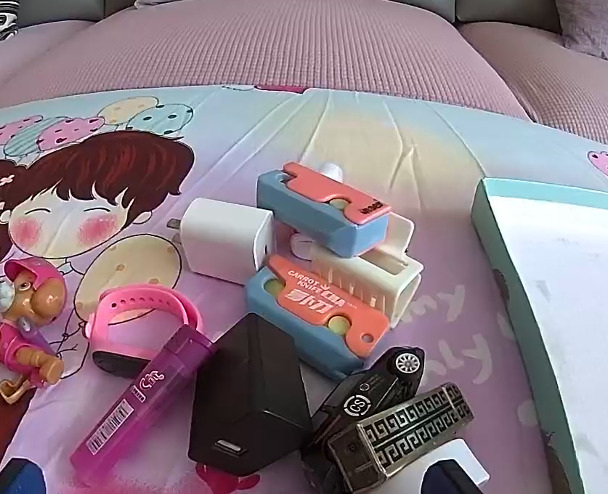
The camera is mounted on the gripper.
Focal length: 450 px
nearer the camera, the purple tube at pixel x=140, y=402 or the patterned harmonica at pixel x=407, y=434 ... the patterned harmonica
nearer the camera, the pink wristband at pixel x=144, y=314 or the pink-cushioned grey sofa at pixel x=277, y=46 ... the pink wristband
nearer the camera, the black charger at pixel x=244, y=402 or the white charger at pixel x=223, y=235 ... the black charger
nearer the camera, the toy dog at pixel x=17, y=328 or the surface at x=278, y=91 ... the toy dog at pixel x=17, y=328
